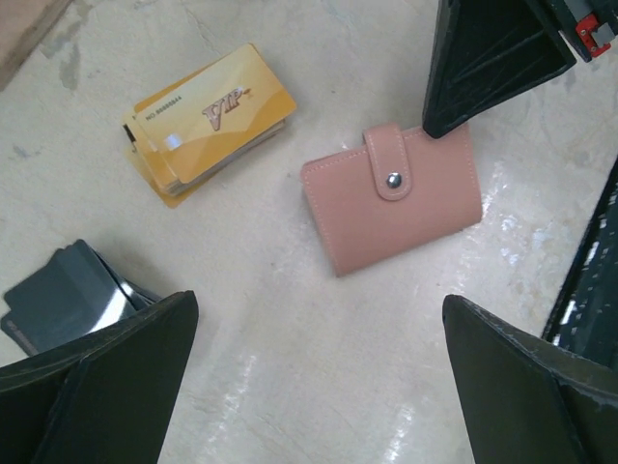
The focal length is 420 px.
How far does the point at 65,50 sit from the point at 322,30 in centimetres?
17.9

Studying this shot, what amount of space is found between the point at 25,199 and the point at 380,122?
24.4cm

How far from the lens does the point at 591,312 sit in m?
0.269

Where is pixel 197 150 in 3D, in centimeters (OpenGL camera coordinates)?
(-6.7, 5.0, -25.9)

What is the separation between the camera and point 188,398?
269 millimetres

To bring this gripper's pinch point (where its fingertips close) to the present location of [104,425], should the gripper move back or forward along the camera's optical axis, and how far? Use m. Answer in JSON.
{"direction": "back", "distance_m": 0.055}

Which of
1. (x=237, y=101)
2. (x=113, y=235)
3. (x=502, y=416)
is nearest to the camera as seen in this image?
(x=502, y=416)

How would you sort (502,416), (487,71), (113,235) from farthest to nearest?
(113,235) → (487,71) → (502,416)

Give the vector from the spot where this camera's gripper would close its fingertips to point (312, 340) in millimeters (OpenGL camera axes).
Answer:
(-1, -46, -125)

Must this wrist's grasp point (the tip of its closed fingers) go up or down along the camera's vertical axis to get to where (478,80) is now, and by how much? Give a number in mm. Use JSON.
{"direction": "up", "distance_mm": 103}

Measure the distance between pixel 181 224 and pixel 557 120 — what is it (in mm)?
279

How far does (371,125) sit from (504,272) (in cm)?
13.9

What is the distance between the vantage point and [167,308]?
0.412 feet

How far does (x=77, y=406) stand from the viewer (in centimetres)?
8.3

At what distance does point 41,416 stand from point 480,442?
0.100 m

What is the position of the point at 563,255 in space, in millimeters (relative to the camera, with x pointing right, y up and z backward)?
(180, -17, -279)

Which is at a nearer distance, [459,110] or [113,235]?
[459,110]

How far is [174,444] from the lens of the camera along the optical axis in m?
0.265

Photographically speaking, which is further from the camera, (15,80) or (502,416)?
(15,80)

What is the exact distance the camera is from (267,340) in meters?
0.273

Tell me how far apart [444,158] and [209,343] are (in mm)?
190

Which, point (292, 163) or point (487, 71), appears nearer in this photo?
point (487, 71)

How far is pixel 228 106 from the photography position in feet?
0.860

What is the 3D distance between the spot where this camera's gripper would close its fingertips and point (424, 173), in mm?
136

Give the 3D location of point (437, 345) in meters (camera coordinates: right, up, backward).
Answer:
(0.087, -0.076, -0.272)

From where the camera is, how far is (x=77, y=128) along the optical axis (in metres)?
0.292

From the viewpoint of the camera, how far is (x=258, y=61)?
26.6 cm
